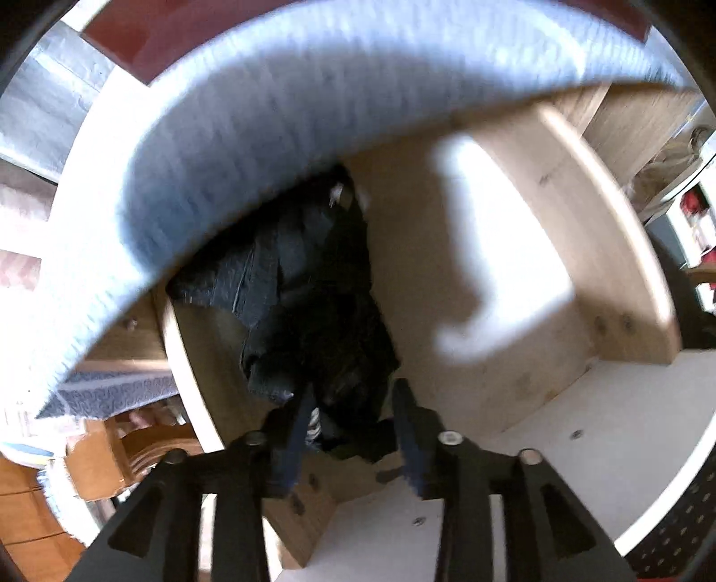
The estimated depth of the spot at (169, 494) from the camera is 0.047 m.
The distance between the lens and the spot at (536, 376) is 0.158 m.
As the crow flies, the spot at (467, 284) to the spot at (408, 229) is 0.056 m.
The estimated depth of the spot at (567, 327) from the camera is 0.153 m.
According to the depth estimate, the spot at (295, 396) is 0.101 m from the camera.
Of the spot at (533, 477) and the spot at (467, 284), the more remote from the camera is the spot at (467, 284).
